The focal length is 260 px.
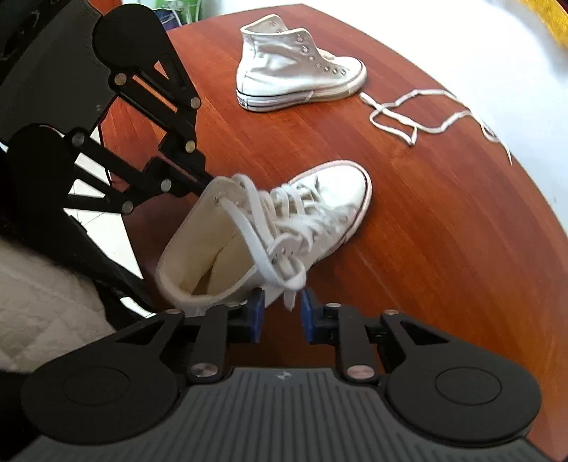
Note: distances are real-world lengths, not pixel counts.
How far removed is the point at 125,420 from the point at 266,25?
0.44m

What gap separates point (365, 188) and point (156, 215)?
0.25 meters

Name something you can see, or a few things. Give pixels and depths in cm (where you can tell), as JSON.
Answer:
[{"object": "loose white lace", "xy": [419, 114]}, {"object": "white high-top shoe", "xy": [320, 199], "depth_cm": 25.6}]

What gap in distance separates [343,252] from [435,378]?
0.25 m

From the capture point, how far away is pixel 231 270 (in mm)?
163

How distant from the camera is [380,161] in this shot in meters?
0.35

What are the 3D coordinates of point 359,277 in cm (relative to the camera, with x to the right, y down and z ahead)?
(8.4, 5.1, 27.9)

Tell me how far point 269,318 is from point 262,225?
0.14m

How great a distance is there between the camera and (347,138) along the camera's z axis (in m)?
0.36

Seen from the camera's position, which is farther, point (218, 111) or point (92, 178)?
point (218, 111)

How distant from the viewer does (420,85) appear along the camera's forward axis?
461 millimetres

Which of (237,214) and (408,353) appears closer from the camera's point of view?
(408,353)

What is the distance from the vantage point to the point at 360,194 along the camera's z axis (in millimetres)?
272

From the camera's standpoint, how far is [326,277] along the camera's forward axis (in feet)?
0.91

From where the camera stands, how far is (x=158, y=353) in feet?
0.20

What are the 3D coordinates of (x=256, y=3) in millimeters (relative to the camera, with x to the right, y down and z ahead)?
(-113, -1006, 850)

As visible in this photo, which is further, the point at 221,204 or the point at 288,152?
the point at 288,152

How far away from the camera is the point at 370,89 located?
0.43 meters
